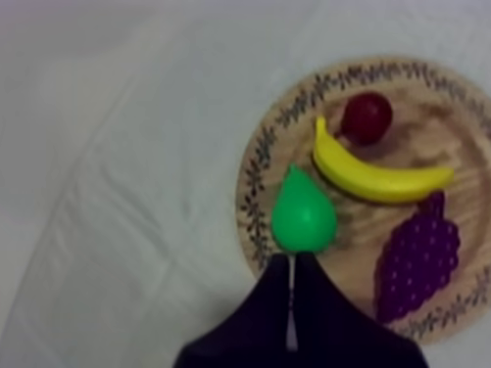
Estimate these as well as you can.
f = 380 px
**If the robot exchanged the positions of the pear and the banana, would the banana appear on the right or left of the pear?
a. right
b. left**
b. left

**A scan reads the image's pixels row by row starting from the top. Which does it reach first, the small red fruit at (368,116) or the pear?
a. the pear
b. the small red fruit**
b. the small red fruit

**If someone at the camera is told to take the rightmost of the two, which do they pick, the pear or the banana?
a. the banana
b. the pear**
a. the banana

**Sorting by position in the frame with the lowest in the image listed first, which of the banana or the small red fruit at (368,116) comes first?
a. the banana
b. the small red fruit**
a. the banana

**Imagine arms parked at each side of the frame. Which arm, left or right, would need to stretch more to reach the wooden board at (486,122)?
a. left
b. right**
a. left

